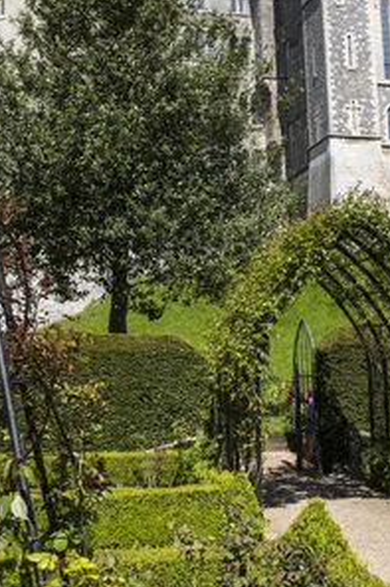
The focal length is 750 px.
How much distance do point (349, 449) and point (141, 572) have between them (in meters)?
6.62

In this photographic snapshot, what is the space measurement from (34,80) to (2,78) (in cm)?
70

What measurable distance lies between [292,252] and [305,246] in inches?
6.2

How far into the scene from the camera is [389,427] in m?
9.97

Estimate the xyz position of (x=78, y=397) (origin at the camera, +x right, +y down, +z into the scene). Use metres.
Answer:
(-0.68, 0.61, 4.45)

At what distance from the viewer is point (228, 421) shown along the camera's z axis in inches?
321

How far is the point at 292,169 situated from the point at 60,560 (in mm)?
28054

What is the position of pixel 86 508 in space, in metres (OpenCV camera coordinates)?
(-0.58, 1.13, 4.03)

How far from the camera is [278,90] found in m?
30.8

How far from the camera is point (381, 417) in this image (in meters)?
11.8

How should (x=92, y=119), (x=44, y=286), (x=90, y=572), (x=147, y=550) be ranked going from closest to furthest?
(x=90, y=572), (x=44, y=286), (x=147, y=550), (x=92, y=119)

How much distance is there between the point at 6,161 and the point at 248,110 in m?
5.68

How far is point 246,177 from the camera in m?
15.9

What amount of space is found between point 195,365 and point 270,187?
20.7 feet

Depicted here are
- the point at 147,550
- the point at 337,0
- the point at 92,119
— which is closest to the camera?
the point at 147,550

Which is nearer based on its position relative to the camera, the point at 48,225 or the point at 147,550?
the point at 147,550

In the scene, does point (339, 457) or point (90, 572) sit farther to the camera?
point (339, 457)

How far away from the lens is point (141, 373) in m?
11.2

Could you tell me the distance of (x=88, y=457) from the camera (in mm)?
4409

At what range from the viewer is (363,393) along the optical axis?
12686mm

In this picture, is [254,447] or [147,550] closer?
[147,550]

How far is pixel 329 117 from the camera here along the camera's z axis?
25.7 metres

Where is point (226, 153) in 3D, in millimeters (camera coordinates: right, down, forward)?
(675, -2975, 15918)
